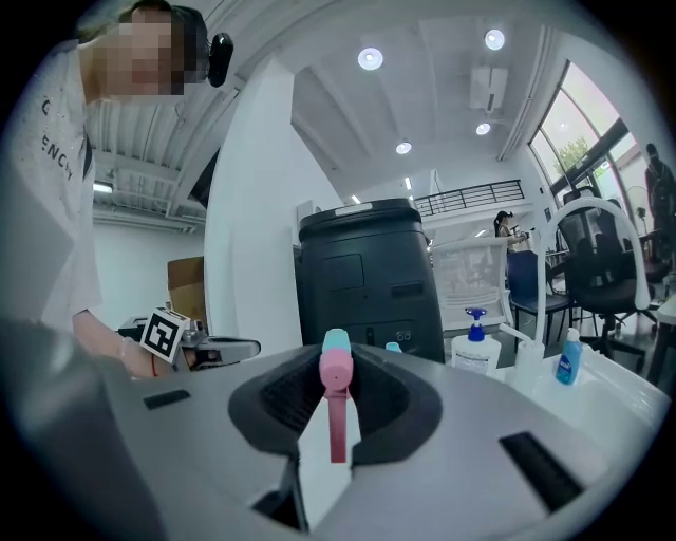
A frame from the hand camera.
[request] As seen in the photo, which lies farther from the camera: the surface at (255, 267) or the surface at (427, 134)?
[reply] The surface at (427, 134) is deeper.
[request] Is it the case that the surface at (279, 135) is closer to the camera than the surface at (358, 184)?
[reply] yes
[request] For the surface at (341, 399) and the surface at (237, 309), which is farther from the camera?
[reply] The surface at (237, 309) is deeper.
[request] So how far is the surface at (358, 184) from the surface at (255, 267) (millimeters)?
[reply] Approximately 6116 millimeters.
